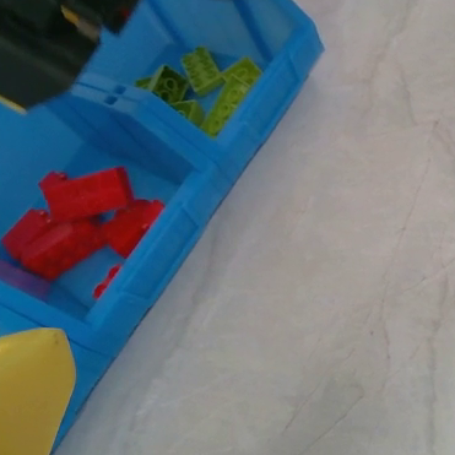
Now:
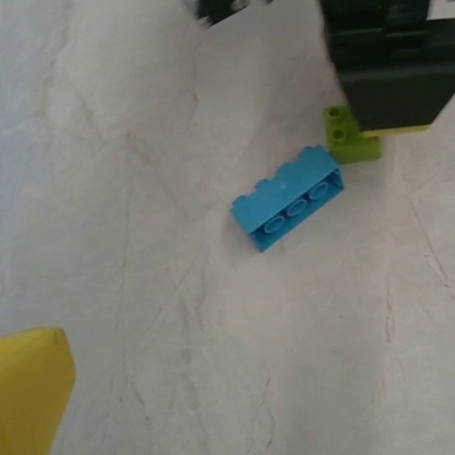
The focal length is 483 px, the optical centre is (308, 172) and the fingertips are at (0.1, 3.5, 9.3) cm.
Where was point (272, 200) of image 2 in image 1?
out of view
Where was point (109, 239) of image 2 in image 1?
[397, 203]
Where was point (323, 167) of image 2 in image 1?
out of view
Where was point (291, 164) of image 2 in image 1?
out of view
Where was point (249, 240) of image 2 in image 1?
out of view
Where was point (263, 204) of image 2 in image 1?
out of view
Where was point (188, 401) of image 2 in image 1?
[426, 361]
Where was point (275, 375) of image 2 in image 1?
out of view
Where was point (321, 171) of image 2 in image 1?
out of view
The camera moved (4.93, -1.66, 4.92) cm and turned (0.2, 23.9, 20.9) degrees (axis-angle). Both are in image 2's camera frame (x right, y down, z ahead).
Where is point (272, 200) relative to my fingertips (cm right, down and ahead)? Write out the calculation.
Match in image 1: out of view, so can't triangulate
Depth by eye ≈ 26.4 cm
Right of the camera = (x - centre x) · depth / focal length = (272 - 308) · 26.4 / 483 = -2.0 cm
Down from the camera = (y - centre y) · depth / focal length = (200 - 172) · 26.4 / 483 = 1.5 cm
Offset = (right, down, depth) - fingertips = (-2.0, 1.5, 26.4) - (0.1, 3.5, 9.3) = (-2.1, -2.0, 17.1) cm
Would the fingertips close on that exact spot? no
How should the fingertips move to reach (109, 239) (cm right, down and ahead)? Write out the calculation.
Match in image 1: (397, 203)
Lens distortion: small
Corrected for the turn = (397, 203) rotated by (-0.2, -23.9, -20.9) degrees = (203, 208)
Disparity in x = 203 - 109 = 94 px
Pixels from centre = 203 - 308 = -105 px
Depth = (focal length · move right - pixels from centre · move ahead) / disparity = (483 · 4.93 - (-105) · 4.92) / 94 = (2381.19 - (-516.6)) / 94 = 2897.79 / 94 = 30.8 cm
Right of the camera = (x - centre x) · depth / focal length = (109 - 308) · 30.8 / 483 = -12.7 cm
Down from the camera = (y - centre y) · depth / focal length = (239 - 172) · 30.8 / 483 = 4.3 cm
Offset = (right, down, depth) - fingertips = (-12.7, 4.3, 30.8) - (0.1, 3.5, 9.3) = (-12.8, 0.8, 21.5) cm
Would the fingertips close on that exact spot? no
